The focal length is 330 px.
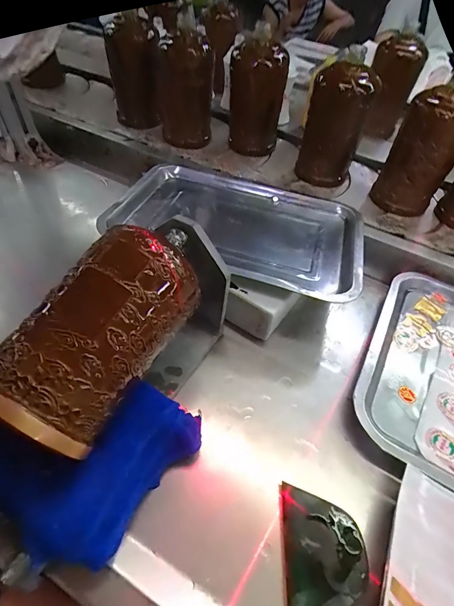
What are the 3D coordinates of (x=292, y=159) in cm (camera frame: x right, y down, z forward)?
(11.4, -25.2, 57.3)

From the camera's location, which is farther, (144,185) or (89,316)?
(144,185)

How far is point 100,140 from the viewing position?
543 millimetres

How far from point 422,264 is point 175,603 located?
0.440 meters

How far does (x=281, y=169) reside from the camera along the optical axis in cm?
56.7

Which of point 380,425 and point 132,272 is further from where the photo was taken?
point 380,425

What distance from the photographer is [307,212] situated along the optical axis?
0.453m

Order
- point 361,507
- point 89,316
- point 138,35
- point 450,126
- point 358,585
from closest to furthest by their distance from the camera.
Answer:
point 89,316 → point 358,585 → point 361,507 → point 450,126 → point 138,35

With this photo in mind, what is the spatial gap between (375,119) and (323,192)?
0.922ft

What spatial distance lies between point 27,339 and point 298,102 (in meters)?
0.789

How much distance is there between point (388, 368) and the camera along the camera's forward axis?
346 mm

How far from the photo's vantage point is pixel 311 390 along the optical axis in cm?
33.0

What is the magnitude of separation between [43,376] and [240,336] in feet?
0.698

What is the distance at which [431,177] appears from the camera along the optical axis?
456 mm

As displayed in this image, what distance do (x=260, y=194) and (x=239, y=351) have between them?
9.16 inches

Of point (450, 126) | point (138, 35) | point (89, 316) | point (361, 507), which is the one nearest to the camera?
point (89, 316)

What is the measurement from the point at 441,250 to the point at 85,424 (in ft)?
1.582

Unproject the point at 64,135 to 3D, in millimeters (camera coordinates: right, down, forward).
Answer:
(-281, -290, 568)

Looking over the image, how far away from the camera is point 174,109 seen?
0.545 meters

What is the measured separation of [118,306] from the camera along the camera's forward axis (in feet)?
0.686

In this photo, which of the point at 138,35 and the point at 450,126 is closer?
the point at 450,126

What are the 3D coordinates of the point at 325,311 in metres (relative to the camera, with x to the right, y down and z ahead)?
(0.122, 0.011, 0.404)

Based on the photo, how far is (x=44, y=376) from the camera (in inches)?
7.40
